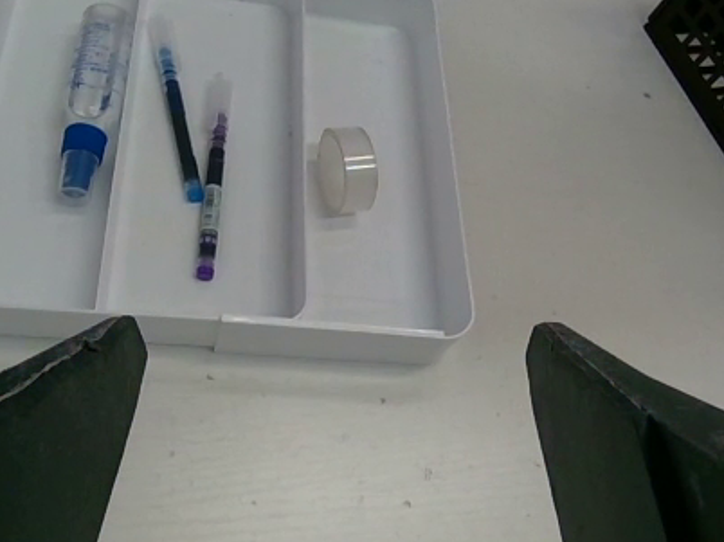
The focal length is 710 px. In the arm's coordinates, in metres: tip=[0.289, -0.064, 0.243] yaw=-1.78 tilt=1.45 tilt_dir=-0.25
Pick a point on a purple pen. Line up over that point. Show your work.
Purple pen: at (211, 197)
Where the gripper would land: (214, 537)
Offset right in the image ~ -0.024 m
Offset up in the image ~ 0.181 m
Image right, in the arm's axes = (cos(yaw), sin(yaw)) = (cos(-1.78), sin(-1.78)) = (-0.208, -0.978)
Image up, in the arm's axes = (-sin(yaw), cos(yaw)) = (0.978, -0.208)
Move = offset right * image right + offset up * image up = -0.024 * (-0.208, -0.978) + 0.181 * (0.978, -0.208) = (0.182, -0.014) m
Goal = tip + move = (0.289, -0.064) + (0.182, -0.014) = (0.471, -0.078) m
Length of the move = sqrt(0.182**2 + (-0.014)**2) = 0.183 m
Already lined up (within 0.02 m)? 0.183 >= 0.02, so no
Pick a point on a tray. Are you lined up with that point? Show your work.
Tray: at (380, 332)
Where the gripper would land: (214, 537)
Offset right in the image ~ 0.069 m
Offset up in the image ~ 0.095 m
Image right, in the arm's axes = (cos(yaw), sin(yaw)) = (cos(-1.78), sin(-1.78)) = (-0.208, -0.978)
Image up, in the arm's axes = (-sin(yaw), cos(yaw)) = (0.978, -0.208)
Move = offset right * image right + offset up * image up = 0.069 * (-0.208, -0.978) + 0.095 * (0.978, -0.208) = (0.079, -0.087) m
Goal = tip + move = (0.289, -0.064) + (0.079, -0.087) = (0.368, -0.151) m
Length of the move = sqrt(0.079**2 + (-0.087)**2) = 0.118 m
Lined up (within 0.02 m)? 0.118 >= 0.02, so no
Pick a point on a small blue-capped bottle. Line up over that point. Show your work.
Small blue-capped bottle: at (92, 89)
Where the gripper would land: (214, 537)
Offset right in the image ~ -0.098 m
Offset up in the image ~ 0.227 m
Image right, in the arm's axes = (cos(yaw), sin(yaw)) = (cos(-1.78), sin(-1.78)) = (-0.208, -0.978)
Image up, in the arm's axes = (-sin(yaw), cos(yaw)) = (0.978, -0.208)
Move = offset right * image right + offset up * image up = -0.098 * (-0.208, -0.978) + 0.227 * (0.978, -0.208) = (0.242, 0.049) m
Goal = tip + move = (0.289, -0.064) + (0.242, 0.049) = (0.531, -0.015) m
Length of the move = sqrt(0.242**2 + 0.049**2) = 0.247 m
Already lined up (within 0.02 m)? 0.247 >= 0.02, so no
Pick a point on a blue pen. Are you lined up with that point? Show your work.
Blue pen: at (177, 116)
Where the gripper would land: (214, 537)
Offset right in the image ~ -0.051 m
Offset up in the image ~ 0.235 m
Image right, in the arm's axes = (cos(yaw), sin(yaw)) = (cos(-1.78), sin(-1.78)) = (-0.208, -0.978)
Image up, in the arm's axes = (-sin(yaw), cos(yaw)) = (0.978, -0.208)
Move = offset right * image right + offset up * image up = -0.051 * (-0.208, -0.978) + 0.235 * (0.978, -0.208) = (0.240, 0.001) m
Goal = tip + move = (0.289, -0.064) + (0.240, 0.001) = (0.529, -0.063) m
Length of the move = sqrt(0.240**2 + 0.001**2) = 0.240 m
Lined up (within 0.02 m)? 0.240 >= 0.02, so no
